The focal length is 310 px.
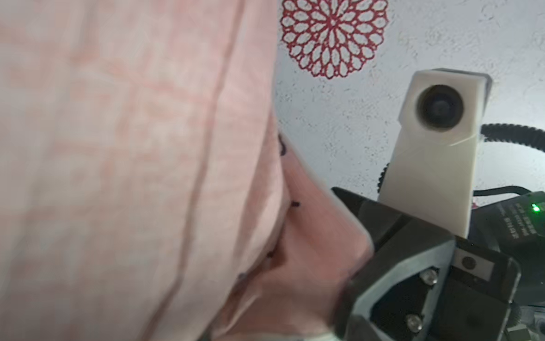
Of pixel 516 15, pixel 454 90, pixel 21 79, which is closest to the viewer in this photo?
pixel 21 79

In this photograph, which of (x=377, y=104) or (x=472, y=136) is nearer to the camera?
(x=472, y=136)

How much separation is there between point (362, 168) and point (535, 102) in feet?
1.011

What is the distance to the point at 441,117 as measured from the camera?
15.1cm

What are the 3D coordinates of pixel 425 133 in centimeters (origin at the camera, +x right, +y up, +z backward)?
(8.0, 1.8, -15.7)

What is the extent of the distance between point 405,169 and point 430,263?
0.056m

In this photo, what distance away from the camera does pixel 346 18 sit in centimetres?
51.1

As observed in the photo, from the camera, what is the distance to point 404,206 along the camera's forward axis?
0.585 ft

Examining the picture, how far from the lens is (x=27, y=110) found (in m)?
0.043

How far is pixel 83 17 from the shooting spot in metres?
0.044

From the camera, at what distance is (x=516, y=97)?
0.487 m

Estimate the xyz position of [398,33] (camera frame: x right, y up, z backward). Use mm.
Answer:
(212, 216, -498)

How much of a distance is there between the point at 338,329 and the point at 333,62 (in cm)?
51.4

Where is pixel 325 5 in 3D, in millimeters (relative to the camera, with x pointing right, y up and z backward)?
(91, 263, -510)

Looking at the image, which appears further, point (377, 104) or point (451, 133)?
point (377, 104)

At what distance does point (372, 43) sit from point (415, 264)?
473mm

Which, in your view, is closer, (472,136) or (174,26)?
(174,26)

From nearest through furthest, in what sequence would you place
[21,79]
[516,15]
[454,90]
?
[21,79]
[454,90]
[516,15]

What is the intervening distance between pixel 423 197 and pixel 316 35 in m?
0.438

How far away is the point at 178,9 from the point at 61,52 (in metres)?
0.017

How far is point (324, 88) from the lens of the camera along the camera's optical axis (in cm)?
57.5

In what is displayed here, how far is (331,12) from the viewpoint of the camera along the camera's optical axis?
0.514 meters

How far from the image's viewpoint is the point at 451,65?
49.5 centimetres
